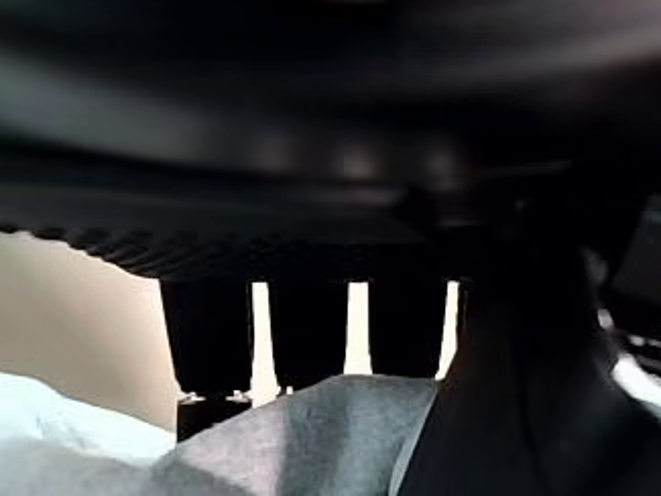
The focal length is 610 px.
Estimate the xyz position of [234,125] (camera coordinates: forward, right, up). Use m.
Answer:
(0.055, -0.008, 0.010)

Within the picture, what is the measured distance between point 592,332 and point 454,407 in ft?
0.072

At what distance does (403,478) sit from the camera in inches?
2.92

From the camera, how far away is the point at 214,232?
7.1cm

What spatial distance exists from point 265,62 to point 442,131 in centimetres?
1.5

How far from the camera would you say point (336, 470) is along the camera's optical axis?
3.07 inches

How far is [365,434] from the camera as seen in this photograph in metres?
0.082

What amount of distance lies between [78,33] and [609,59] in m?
0.040

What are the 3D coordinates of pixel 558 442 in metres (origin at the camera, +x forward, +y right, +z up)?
(0.052, 0.020, -0.017)

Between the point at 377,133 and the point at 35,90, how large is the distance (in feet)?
0.092

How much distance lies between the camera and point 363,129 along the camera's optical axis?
54mm

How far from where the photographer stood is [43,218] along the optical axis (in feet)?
0.224

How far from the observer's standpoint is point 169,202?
0.064m

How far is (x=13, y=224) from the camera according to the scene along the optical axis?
0.227ft

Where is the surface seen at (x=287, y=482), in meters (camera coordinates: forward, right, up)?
(0.078, -0.006, -0.031)

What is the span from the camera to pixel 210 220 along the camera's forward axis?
6.7 centimetres
